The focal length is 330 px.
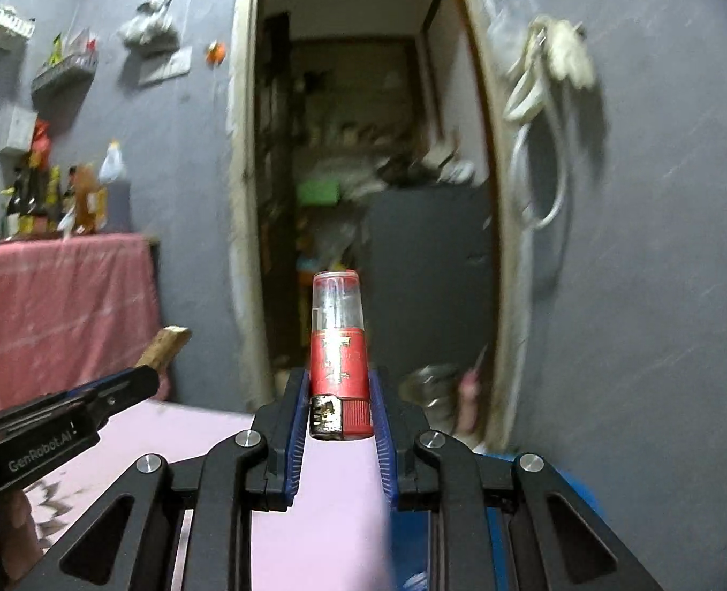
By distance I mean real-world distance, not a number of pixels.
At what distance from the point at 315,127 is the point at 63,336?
1.919m

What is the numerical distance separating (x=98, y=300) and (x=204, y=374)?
1.310 ft

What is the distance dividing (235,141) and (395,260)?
67.4 centimetres

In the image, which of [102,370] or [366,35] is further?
[366,35]

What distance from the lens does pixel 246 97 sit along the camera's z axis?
70.4 cm

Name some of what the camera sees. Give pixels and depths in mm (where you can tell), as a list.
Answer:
- blue tub (590, 499)
- red lighter (339, 362): 126 mm

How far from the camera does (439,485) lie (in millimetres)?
67

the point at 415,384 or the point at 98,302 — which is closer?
the point at 98,302

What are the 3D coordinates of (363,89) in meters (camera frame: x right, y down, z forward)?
(0.025, -1.360, 1.871)

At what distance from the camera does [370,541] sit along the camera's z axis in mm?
202

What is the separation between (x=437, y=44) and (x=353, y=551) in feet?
7.039

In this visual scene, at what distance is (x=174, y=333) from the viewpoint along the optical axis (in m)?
0.179

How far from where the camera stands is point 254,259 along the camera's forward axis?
31.56 inches

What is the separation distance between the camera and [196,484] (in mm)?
63

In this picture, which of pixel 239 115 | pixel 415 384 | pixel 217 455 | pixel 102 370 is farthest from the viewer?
pixel 415 384

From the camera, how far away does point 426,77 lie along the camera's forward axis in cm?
174.8

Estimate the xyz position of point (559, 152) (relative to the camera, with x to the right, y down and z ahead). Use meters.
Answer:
(0.486, -0.340, 0.643)

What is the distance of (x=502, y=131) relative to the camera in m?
0.756
